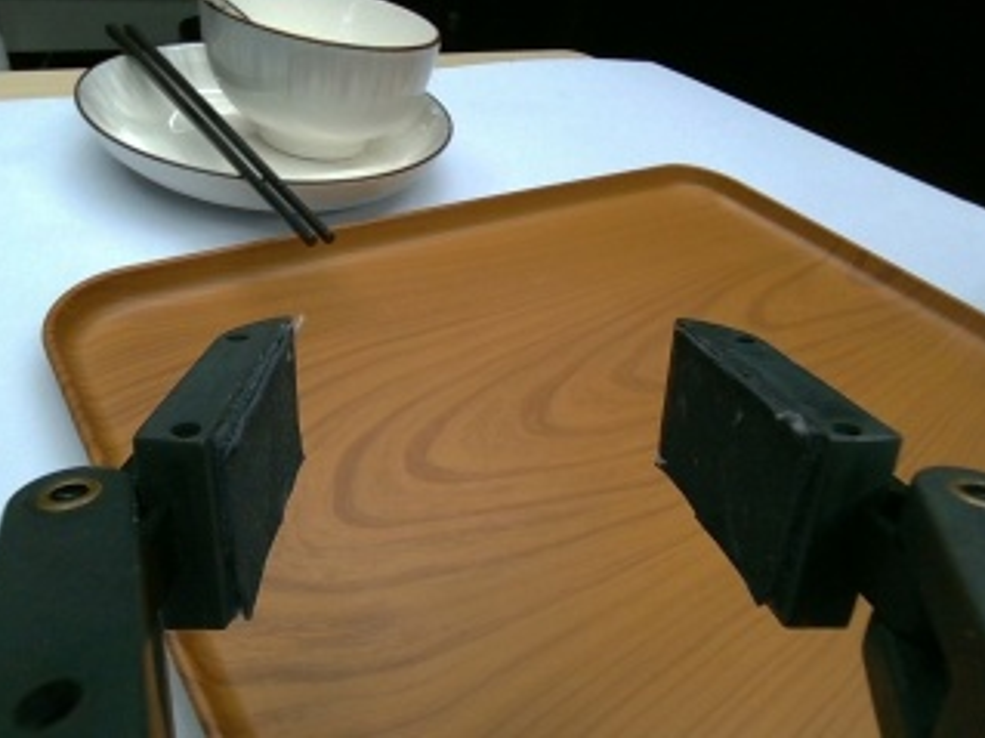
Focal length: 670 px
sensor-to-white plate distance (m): 0.334
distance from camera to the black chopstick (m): 0.259
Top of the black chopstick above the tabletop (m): 0.045
